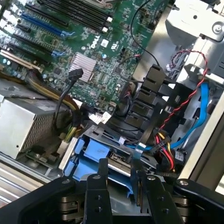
Operator: Can you estimate how far the disk at column 92, row 156 is from point column 115, row 21?
Robot: 0.267 m
Operator: Give me the range from the camera to point column 115, row 21.
Robot: 0.357 m
Operator: Quick one: depth of the disk at column 92, row 156?
Robot: 0.225 m
Operator: Is point column 125, row 172 at less than 0.6 m from the camera? Reply YES or NO.
Robot: YES
